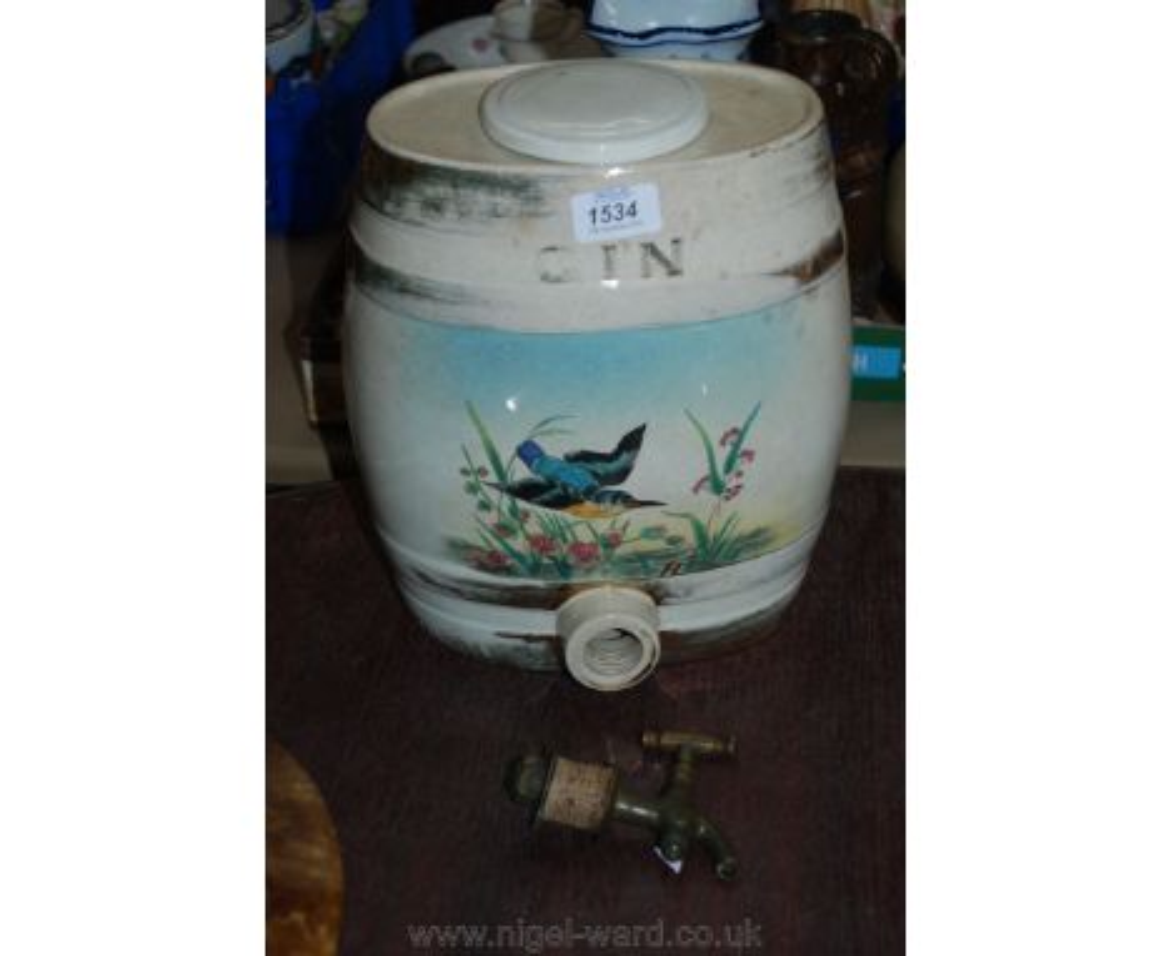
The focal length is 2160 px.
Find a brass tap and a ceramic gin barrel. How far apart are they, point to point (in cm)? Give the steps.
Brass tap: pixel (626, 807), depth ≈ 105.3 cm
Ceramic gin barrel: pixel (599, 356), depth ≈ 100.8 cm
Gap across the image ≈ 21.7 cm
Depth gap = 105.3 − 100.8 = 4.5 cm
Straight-line distance = √(gap across the image² + depth gap²) = √(21.7² + 4.5²) = 22.2 cm
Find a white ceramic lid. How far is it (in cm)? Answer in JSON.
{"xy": [594, 111], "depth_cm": 100.8}
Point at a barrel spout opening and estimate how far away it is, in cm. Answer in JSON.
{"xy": [609, 636], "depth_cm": 111.6}
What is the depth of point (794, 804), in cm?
108.4
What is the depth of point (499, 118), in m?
1.021
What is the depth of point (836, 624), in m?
1.200
